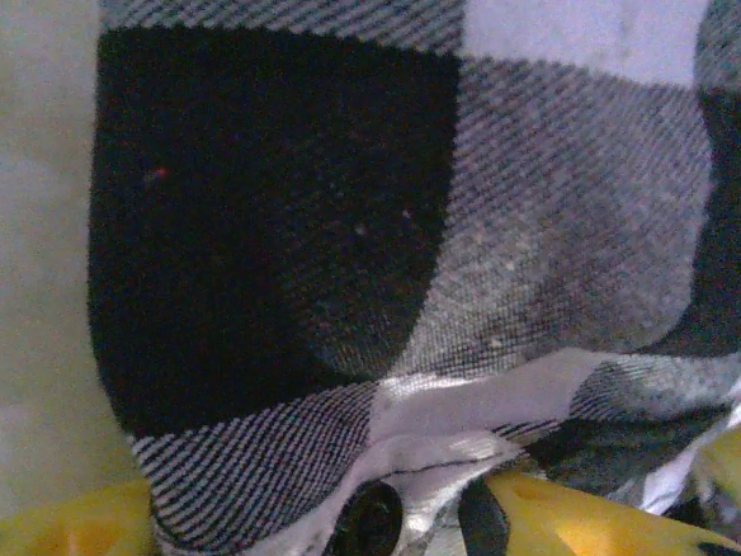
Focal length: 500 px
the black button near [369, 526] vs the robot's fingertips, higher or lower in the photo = lower
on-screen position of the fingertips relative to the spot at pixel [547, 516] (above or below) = above
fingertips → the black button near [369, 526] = 2.4 centimetres
